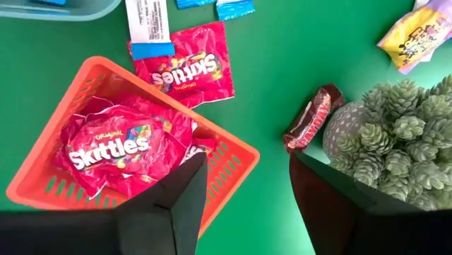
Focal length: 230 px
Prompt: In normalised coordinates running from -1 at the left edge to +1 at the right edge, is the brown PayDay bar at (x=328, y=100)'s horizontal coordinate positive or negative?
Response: positive

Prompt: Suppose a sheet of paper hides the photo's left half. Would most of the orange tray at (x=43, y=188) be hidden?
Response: yes

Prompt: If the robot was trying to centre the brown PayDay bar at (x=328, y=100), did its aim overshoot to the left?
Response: yes

